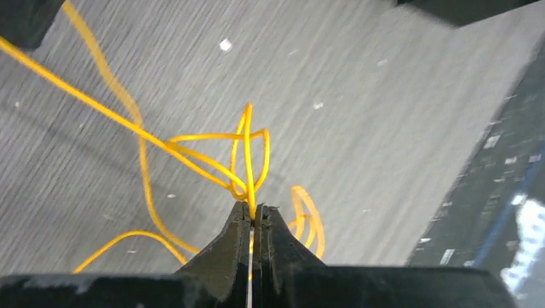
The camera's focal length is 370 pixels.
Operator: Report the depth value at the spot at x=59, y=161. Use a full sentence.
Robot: The spot at x=59, y=161 lies at roughly 16.5 centimetres from the camera.
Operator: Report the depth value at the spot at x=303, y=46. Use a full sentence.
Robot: The spot at x=303, y=46 lies at roughly 20.3 centimetres from the camera.
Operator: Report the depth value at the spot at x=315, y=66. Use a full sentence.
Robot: The spot at x=315, y=66 lies at roughly 20.8 centimetres from the camera.
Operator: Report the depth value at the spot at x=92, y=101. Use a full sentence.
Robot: The spot at x=92, y=101 lies at roughly 16.7 centimetres from the camera.
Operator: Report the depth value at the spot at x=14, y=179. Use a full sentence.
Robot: The spot at x=14, y=179 lies at roughly 16.0 centimetres from the camera.
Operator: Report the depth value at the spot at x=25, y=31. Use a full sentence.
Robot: The spot at x=25, y=31 lies at roughly 10.0 centimetres from the camera.
